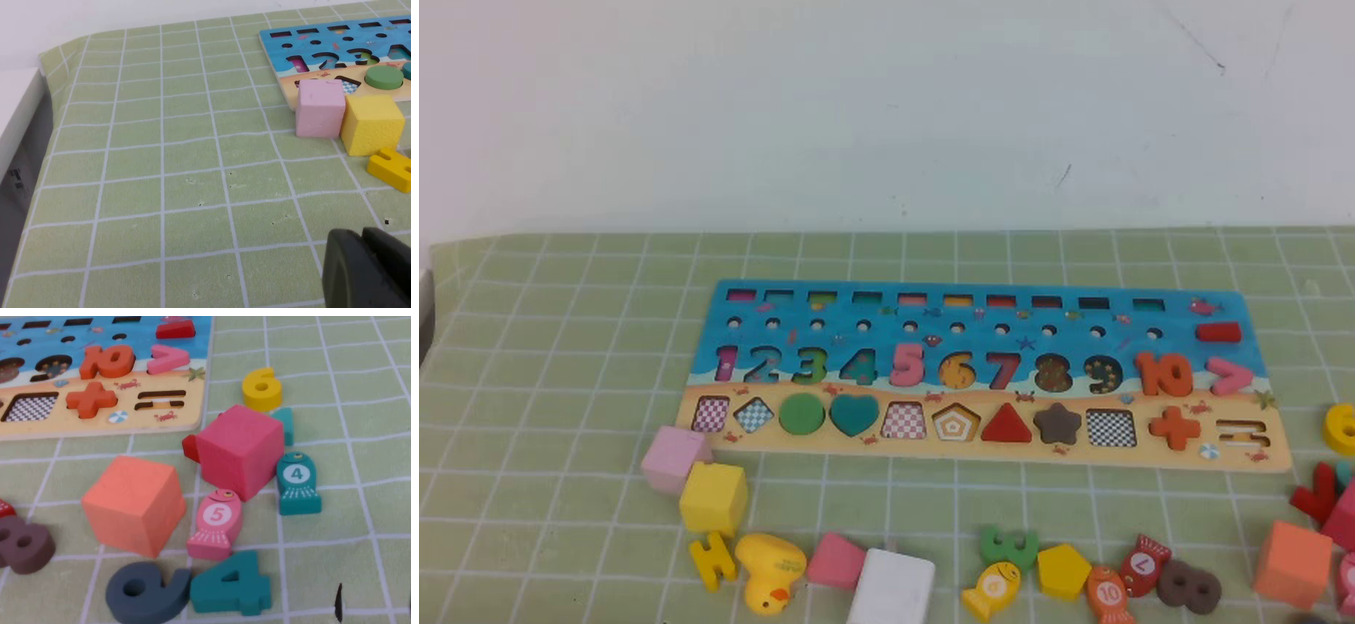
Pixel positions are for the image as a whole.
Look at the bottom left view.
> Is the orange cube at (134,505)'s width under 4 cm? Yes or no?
no
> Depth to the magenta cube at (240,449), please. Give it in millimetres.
266 mm
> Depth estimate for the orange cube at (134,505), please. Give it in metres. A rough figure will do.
0.24 m
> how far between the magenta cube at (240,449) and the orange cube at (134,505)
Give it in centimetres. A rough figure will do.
6 cm
